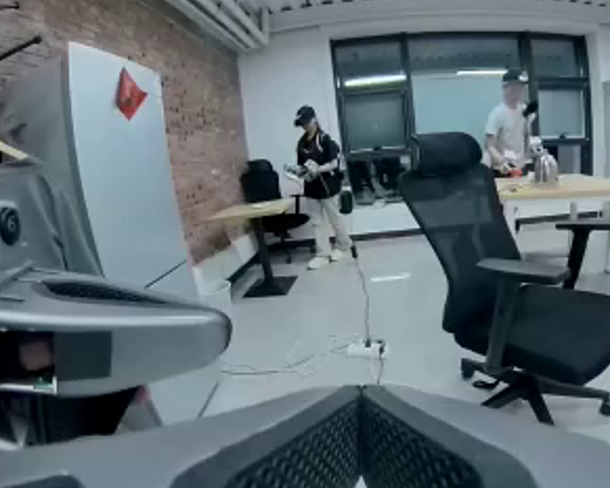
Looking at point column 158, row 5 and point column 240, row 172, what sits nearer the lens is point column 158, row 5.
Measured in 3D, the distance from point column 147, row 42 to point column 577, row 164 is 5.2 metres.
From the viewpoint of this photo, point column 208, row 248 is 2.8 metres away.
As the crow flies, point column 166, row 76 to point column 208, row 248 is 1.5 metres.
By my estimate, point column 577, row 164 is 3.4 metres from the camera.
Along the camera's viewing axis, point column 166, row 76 is 2.2 metres out.
